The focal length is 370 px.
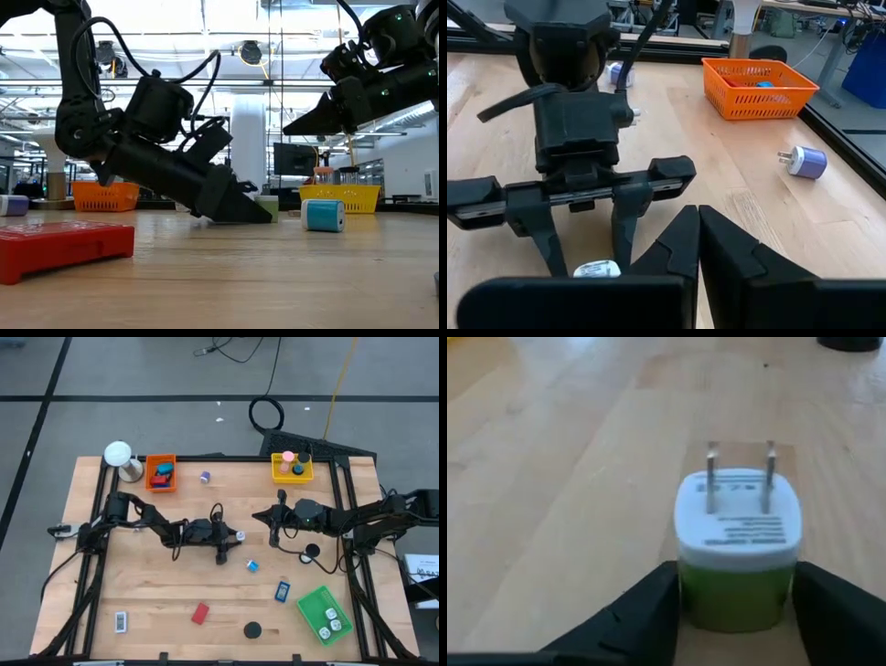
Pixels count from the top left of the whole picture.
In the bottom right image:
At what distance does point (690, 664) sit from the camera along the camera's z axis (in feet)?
0.311

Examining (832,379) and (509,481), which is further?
(832,379)

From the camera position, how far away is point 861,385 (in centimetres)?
20.6

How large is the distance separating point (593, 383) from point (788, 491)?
0.169 metres

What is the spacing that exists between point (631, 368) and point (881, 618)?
8.51 inches

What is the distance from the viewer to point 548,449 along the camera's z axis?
17.6 centimetres

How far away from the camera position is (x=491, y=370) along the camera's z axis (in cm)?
25.3

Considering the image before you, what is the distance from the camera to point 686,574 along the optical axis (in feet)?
0.301

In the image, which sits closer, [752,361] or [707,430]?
[707,430]

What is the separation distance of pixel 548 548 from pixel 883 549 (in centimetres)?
11.2

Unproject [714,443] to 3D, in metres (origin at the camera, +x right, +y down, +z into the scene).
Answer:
(0.022, -0.026, 0.167)

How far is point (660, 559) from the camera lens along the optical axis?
12.2 centimetres

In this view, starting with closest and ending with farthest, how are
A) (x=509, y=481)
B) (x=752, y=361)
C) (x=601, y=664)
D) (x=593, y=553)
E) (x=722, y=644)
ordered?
1. (x=601, y=664)
2. (x=722, y=644)
3. (x=593, y=553)
4. (x=509, y=481)
5. (x=752, y=361)

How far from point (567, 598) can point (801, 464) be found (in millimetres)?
106

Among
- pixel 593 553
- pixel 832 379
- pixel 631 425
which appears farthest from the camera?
pixel 832 379

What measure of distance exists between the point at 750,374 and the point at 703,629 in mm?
173

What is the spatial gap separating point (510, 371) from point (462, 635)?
0.192 metres

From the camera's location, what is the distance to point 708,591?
9.0 cm

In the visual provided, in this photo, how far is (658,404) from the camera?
204mm

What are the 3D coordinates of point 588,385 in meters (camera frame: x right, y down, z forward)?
(-0.046, -0.069, 0.227)

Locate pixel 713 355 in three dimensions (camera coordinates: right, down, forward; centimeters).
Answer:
(3.2, -9.8, 25.1)

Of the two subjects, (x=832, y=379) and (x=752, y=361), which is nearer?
(x=832, y=379)

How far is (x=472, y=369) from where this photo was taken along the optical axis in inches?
10.02
